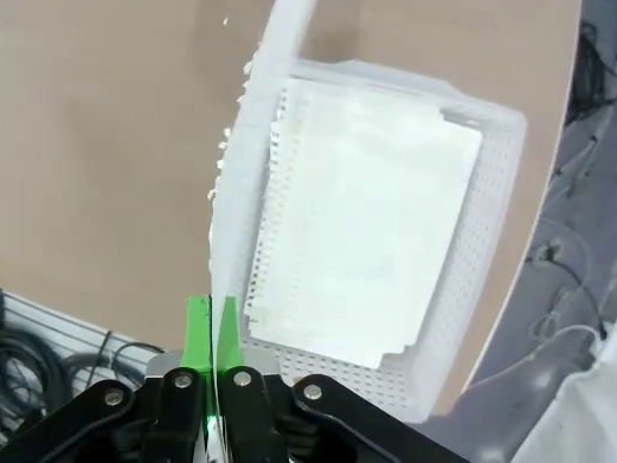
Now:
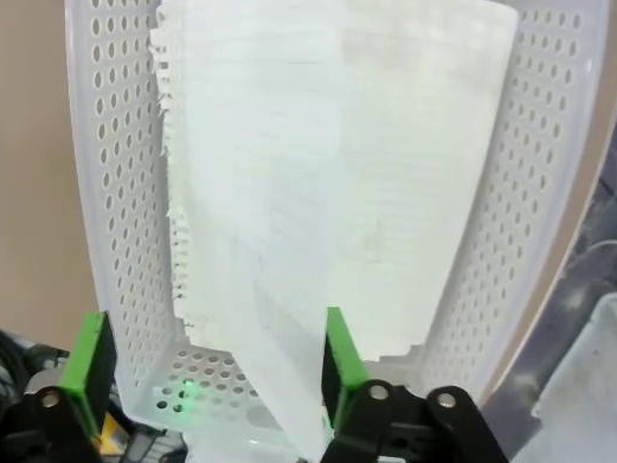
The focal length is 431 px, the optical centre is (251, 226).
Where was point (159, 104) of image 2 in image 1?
[268, 167]
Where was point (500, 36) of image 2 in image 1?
[471, 148]
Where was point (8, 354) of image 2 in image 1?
[45, 360]
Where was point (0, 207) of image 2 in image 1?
[120, 220]
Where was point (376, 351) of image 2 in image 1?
[381, 348]
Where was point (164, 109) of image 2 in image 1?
[270, 170]
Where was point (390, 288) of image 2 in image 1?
[393, 301]
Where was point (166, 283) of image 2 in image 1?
[245, 287]
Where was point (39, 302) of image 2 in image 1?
[130, 298]
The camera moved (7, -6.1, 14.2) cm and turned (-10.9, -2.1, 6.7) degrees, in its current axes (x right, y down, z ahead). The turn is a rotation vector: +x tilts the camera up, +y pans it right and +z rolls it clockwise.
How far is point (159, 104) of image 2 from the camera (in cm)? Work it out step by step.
Same point in image 1: (268, 167)
Lens distortion: small
With the camera's turn undone = (268, 167) rotated by (10.9, 2.1, -6.7) degrees = (273, 77)
Shift in x = 273 - 159 = 114 px
Pixels from centre = 273 - 251 = 22 px
Depth = (focal length * move right - pixels from centre * move ahead) / shift = (431 * 7 - 22 * 14.2) / 114 = (3017 - 312.4) / 114 = 2704.6 / 114 = 23.7 cm
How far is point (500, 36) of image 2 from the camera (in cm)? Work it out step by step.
Same point in image 1: (471, 148)
Lens distortion: too large to triangulate
Depth by eye ≈ 18.1 cm
